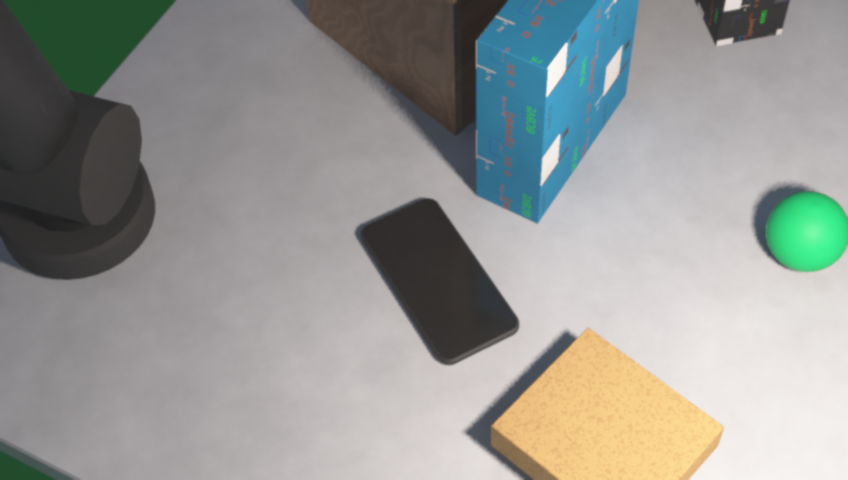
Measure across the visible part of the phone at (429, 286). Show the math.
Actual size ~ 7.4 cm
Endpoints: (403, 303), (475, 257)
Size in pixels = sqrt((475 - 403)**2 + (303 - 257)**2) = 85 px
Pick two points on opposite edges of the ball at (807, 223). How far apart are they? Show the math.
Actual size ~ 6.5 cm
Endpoints: (807, 191), (807, 271)
Size in pixels = 271 - 191 = 80 px
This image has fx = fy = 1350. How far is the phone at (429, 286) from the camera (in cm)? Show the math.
Depth = focal length * actual size / size in pixels = 1350 * 7.4 / 85 = 117.5 cm
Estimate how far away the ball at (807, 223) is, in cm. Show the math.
Depth = focal length * actual size / size in pixels = 1350 * 6.5 / 80 = 109.7 cm
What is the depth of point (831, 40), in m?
1.269
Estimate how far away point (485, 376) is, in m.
1.076
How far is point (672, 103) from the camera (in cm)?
123.1
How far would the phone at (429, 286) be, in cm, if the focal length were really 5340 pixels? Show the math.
Depth = focal length * actual size / size in pixels = 5340 * 7.4 / 85 = 464.9 cm
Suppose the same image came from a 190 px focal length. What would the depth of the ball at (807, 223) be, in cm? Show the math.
Depth = focal length * actual size / size in pixels = 190 * 6.5 / 80 = 15.4 cm
